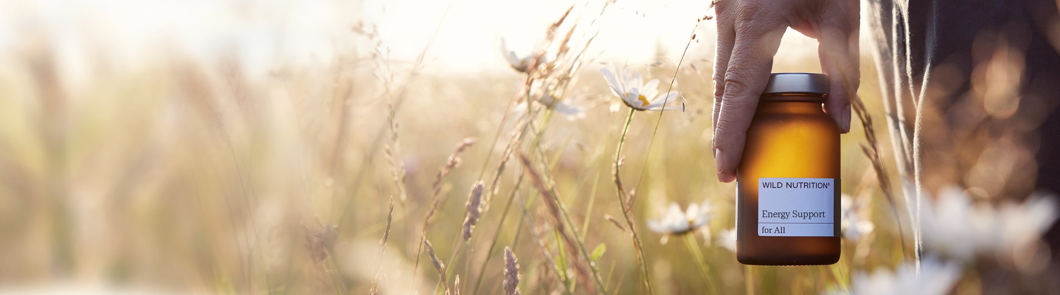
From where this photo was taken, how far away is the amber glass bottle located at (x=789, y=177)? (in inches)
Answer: 15.9 inches
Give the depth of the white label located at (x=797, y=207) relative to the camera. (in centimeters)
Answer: 40.1 centimeters
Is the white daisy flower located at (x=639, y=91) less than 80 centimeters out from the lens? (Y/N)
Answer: Y
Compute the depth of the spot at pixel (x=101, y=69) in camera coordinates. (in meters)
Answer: 0.451 meters
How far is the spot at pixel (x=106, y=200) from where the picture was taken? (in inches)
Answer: 16.4 inches
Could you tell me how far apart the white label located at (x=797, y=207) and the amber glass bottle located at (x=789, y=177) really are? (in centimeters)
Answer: 1.6 centimeters
